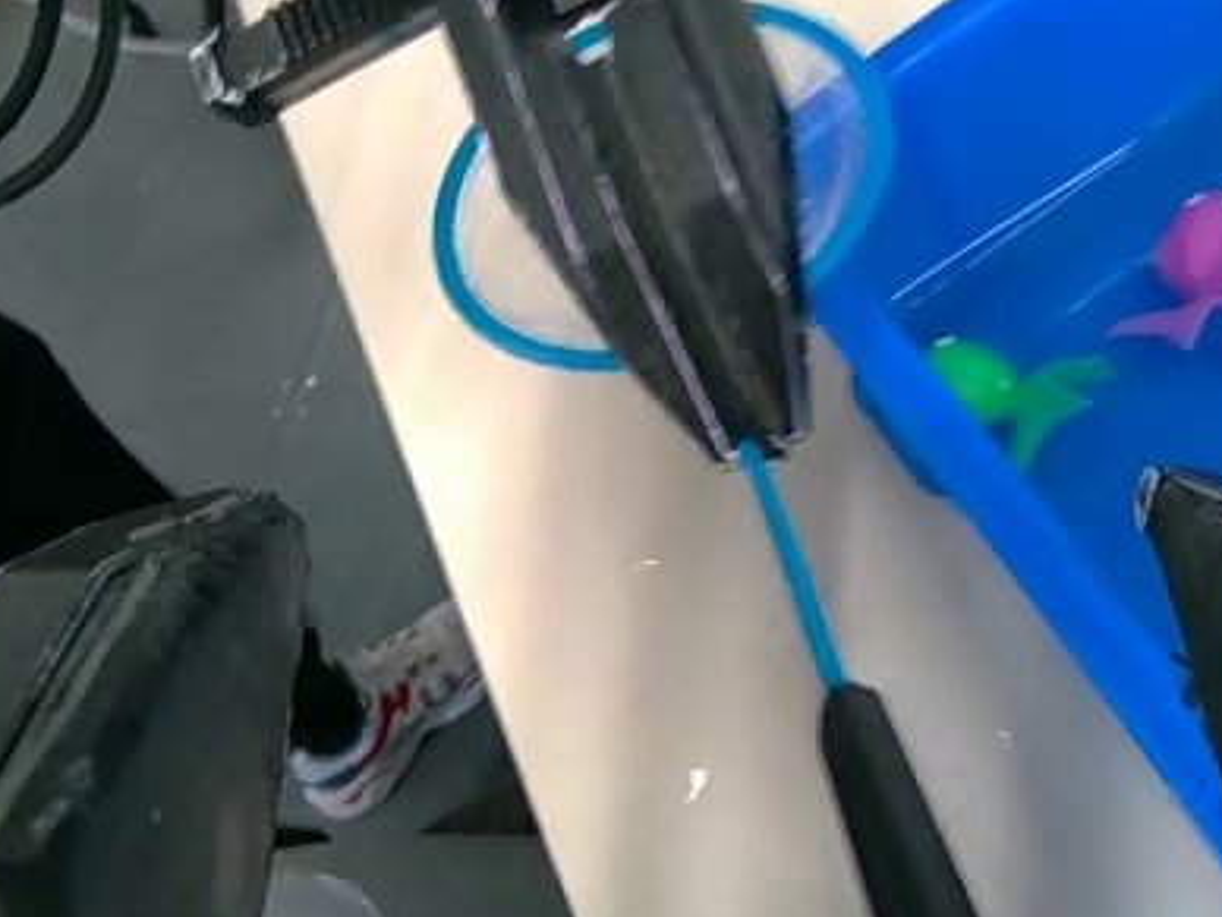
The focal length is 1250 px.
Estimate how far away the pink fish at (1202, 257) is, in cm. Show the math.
Real size ≈ 2.8 cm
Edge pixels: (1200, 329), (1204, 194)
Size in the image = √((1204 - 1200)² + (329 - 194)²) = 135 px
Depth = focal length · real size / size in the image = 1250 · 2.8 / 135 = 25.9 cm
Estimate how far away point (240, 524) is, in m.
0.088
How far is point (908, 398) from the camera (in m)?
0.205
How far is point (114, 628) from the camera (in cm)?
6.8
